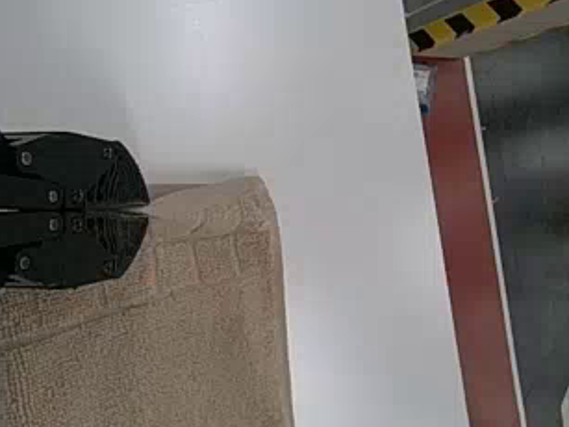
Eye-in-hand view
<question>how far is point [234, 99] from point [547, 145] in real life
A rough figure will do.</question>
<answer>Looks like 4633mm.</answer>
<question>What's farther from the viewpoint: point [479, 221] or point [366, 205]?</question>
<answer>Looks like point [479, 221].</answer>
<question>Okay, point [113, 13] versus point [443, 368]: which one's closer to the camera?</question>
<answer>The closer one is point [113, 13].</answer>
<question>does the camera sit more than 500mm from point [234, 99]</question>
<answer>No</answer>
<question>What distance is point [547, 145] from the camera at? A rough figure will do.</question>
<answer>4017mm.</answer>
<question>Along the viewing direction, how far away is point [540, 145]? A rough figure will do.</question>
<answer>I'd say 3841mm.</answer>
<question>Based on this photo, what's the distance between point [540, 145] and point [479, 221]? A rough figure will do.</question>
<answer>My estimate is 1794mm.</answer>
